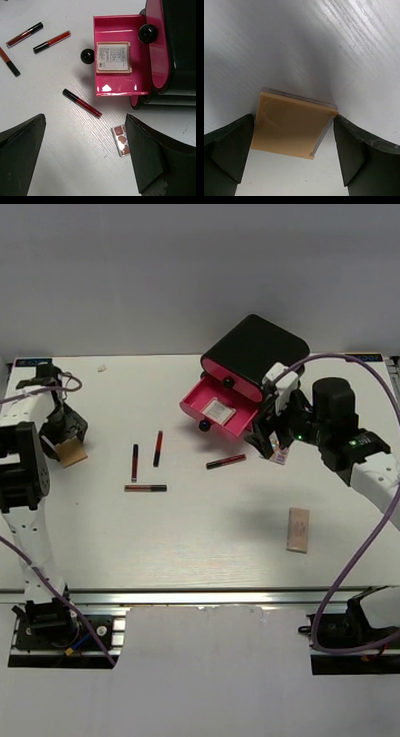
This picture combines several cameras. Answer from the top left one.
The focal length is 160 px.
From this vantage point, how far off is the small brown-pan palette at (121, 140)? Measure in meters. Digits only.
0.354

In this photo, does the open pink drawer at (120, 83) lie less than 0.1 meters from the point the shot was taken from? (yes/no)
No.

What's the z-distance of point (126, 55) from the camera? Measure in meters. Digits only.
0.325

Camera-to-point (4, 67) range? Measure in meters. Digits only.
0.374

